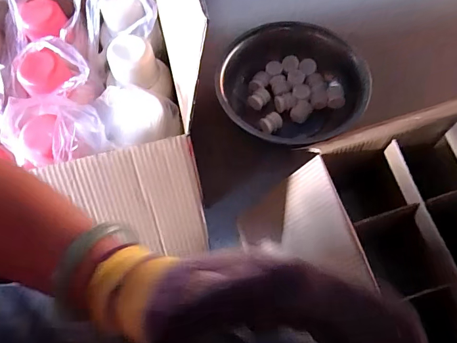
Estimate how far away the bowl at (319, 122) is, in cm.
92.0
